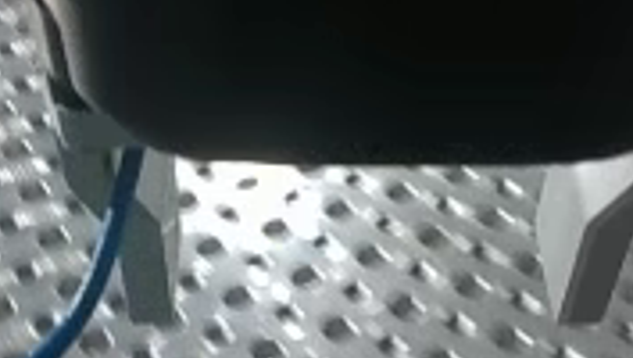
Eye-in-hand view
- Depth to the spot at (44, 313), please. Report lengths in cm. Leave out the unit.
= 27.9
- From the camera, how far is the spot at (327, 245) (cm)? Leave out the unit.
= 30.4
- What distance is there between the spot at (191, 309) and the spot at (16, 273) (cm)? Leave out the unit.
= 5.0
